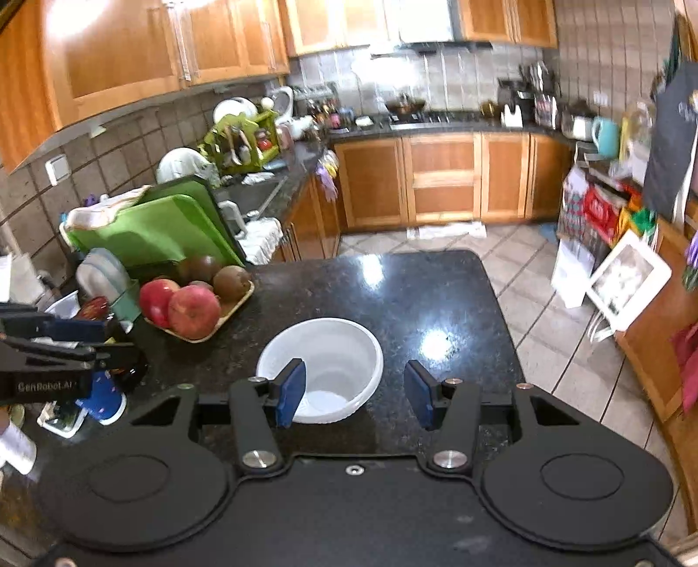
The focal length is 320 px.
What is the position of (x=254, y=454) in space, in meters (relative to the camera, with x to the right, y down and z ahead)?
(-0.021, 0.033, 0.056)

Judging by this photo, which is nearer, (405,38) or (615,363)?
(615,363)

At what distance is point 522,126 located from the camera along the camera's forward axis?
203.5cm

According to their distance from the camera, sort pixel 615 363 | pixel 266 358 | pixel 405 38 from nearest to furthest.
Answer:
1. pixel 266 358
2. pixel 615 363
3. pixel 405 38

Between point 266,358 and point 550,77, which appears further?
point 550,77

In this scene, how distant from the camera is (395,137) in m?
2.196

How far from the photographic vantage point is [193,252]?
0.601 metres

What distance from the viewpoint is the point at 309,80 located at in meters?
2.448

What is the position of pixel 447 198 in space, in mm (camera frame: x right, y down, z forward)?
(713, -715, 2479)

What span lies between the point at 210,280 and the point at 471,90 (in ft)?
9.376

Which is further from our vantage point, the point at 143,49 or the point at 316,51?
the point at 316,51

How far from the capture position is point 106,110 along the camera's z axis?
0.553 meters

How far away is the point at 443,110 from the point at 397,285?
263.5 centimetres

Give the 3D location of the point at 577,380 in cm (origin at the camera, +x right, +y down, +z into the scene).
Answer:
(111.4, 47.7, 133.3)

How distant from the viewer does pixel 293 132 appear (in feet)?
7.195

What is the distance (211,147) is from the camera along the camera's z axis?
63.29 inches

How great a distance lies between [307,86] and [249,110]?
115.1cm

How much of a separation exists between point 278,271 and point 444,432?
21.34 inches

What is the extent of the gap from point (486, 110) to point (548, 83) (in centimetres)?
64.7

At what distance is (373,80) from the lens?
95.75 inches

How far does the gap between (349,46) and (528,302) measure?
7.556ft

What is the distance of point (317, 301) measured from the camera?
19.67 inches

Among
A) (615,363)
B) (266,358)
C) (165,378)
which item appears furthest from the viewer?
(615,363)
